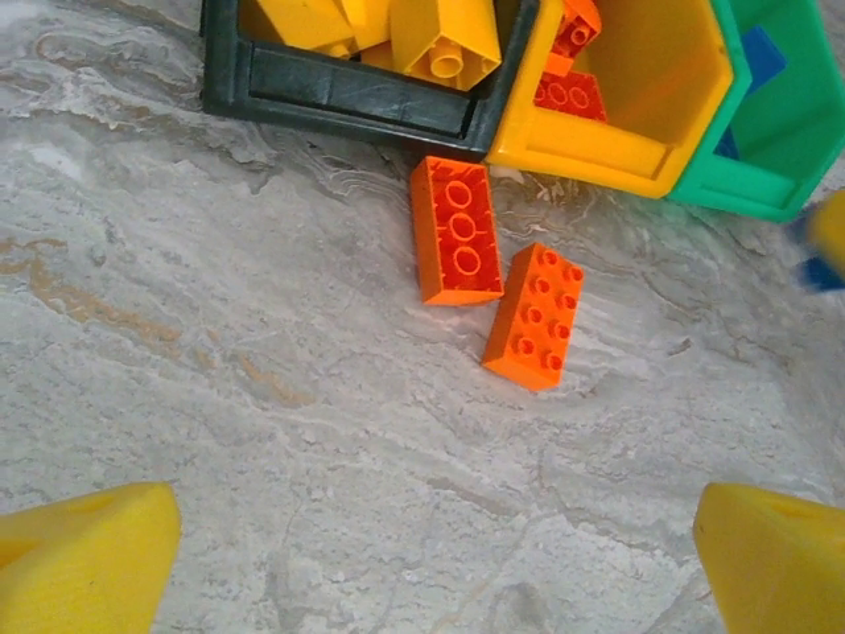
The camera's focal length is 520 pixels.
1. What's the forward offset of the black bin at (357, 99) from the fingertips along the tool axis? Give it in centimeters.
About 15.1cm.
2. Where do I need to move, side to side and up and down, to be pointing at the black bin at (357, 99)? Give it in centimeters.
Translate 3.1cm to the left and 6.2cm up.
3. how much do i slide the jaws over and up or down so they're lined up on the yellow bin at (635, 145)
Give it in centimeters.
10.3cm to the right and 3.7cm up, roughly.
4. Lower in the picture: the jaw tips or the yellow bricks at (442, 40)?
In the picture, the jaw tips appear lower than the yellow bricks at (442, 40).
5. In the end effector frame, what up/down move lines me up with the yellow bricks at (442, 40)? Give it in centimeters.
Offset is 8.3cm up.
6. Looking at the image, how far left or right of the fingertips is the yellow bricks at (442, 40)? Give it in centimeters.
Maybe 0.2cm to the right.
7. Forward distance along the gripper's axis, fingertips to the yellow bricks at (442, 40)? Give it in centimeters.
Around 16.2cm forward.
